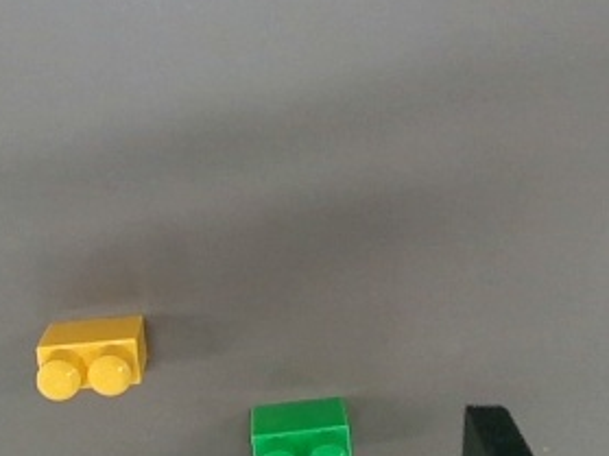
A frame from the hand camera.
1. A sideways reach starts at the green brick at (295, 437) and ends at the yellow block at (81, 354). Which image direction is that, right or left?
Left.
2. Would it be wrong to deny that the green brick at (295, 437) is to the right of the yellow block at (81, 354), from the camera's perspective?
Yes.
